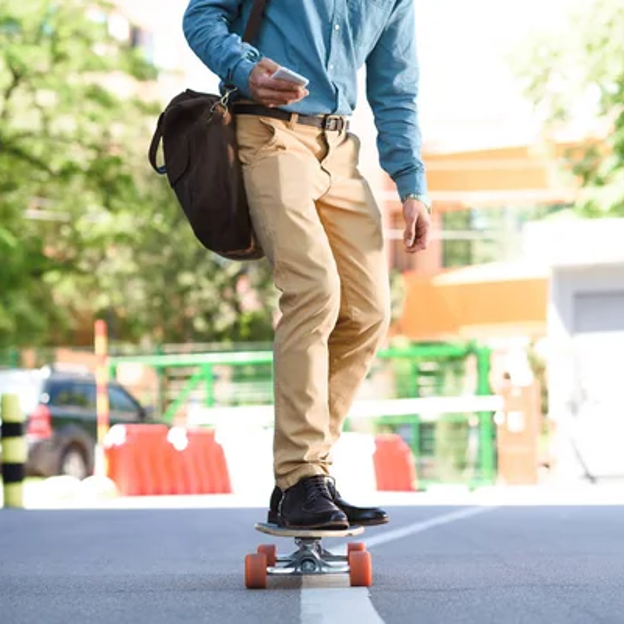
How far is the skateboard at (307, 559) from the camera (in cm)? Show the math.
Endpoints: (244, 557), (371, 556)
Physical span ≈ 32.6 cm
Span in the image = sqrt((371 - 244)^2 + (557 - 556)^2) = 127 px
Focal length ≈ 1920 px
Distance = focal length * physical span / span in the image = 1920 * 32.6 / 127 = 492.9 cm
